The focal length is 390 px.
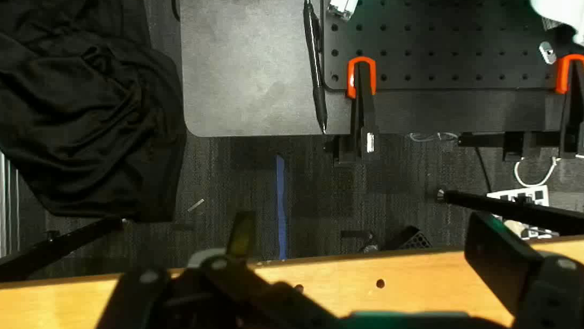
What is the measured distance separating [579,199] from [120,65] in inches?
61.21

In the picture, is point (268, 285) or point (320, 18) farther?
point (320, 18)

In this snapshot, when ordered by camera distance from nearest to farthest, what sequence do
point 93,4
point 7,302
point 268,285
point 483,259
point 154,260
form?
point 268,285, point 483,259, point 7,302, point 93,4, point 154,260

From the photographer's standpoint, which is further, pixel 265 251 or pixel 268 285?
pixel 265 251

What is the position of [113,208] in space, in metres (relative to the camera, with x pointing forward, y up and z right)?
(1.234, -0.140, -0.562)

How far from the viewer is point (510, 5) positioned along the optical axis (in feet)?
1.379

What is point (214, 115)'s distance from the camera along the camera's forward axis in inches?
16.49

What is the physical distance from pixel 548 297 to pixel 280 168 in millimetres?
1190

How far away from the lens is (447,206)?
131.8 cm

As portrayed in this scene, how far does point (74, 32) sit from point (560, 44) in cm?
121.4

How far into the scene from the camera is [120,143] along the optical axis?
1.198m

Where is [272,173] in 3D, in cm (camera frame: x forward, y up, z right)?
(127.9, -3.1, -6.2)

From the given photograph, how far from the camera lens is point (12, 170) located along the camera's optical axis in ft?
3.911

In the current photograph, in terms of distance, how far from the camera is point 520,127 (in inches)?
17.07

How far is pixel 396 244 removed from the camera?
1.316 meters

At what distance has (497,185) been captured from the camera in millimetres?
1323

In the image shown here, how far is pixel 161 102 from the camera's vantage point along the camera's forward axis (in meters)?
1.236

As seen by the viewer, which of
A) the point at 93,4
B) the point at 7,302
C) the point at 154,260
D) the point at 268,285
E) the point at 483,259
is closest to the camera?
the point at 268,285

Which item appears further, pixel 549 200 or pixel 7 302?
pixel 549 200

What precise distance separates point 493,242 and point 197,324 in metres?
0.105

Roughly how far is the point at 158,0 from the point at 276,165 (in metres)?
0.642

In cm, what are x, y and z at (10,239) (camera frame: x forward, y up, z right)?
(118.1, -22.6, -85.1)

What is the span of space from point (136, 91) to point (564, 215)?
3.684 feet
